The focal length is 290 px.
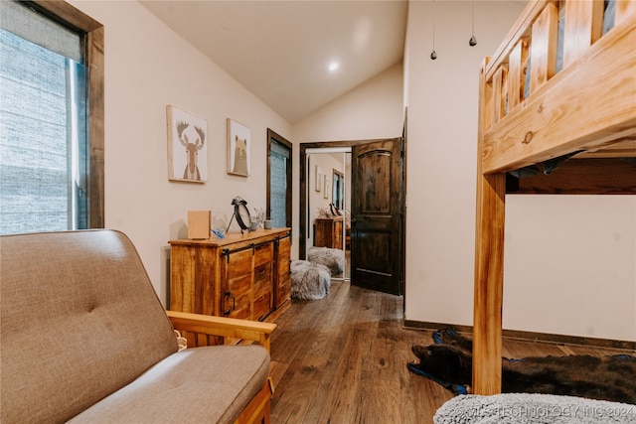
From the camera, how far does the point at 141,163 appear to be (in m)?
1.84

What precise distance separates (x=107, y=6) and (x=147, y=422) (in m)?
1.98

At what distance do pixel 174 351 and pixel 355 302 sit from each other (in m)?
2.35

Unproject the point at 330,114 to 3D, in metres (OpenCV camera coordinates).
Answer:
(0.18, -1.44, 4.34)

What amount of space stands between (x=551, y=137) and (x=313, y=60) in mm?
2952

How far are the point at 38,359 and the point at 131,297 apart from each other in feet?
1.24

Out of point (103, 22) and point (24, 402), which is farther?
point (103, 22)

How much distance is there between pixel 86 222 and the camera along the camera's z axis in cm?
155

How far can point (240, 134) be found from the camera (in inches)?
119

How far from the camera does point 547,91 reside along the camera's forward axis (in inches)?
29.5

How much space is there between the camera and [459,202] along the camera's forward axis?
256 centimetres

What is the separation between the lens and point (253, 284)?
2402 mm

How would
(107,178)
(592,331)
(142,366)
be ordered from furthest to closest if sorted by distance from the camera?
(592,331), (107,178), (142,366)

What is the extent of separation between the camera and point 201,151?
2.39m

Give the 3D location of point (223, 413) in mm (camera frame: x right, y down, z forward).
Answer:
(-289, 614, 897)

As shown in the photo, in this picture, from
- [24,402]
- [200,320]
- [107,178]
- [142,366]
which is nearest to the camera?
[24,402]

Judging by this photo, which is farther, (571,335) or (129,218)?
(571,335)

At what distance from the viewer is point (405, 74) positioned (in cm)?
319

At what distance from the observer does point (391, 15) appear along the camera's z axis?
9.86 feet

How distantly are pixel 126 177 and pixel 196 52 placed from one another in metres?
1.22

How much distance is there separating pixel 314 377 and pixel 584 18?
6.50ft

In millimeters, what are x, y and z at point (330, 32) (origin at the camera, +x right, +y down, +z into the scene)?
(122, -1763, 2887)

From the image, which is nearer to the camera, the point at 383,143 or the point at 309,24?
the point at 309,24
